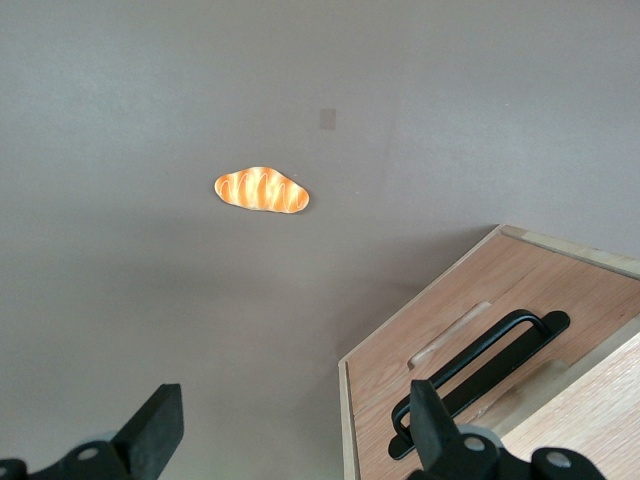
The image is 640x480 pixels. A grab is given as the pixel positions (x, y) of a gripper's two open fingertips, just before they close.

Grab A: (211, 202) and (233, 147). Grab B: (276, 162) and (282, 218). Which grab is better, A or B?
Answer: B

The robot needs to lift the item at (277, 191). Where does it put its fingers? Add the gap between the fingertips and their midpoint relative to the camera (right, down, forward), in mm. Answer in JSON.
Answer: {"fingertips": [[261, 215], [265, 160]], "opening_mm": 82, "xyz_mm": [-88, -84, 572]}

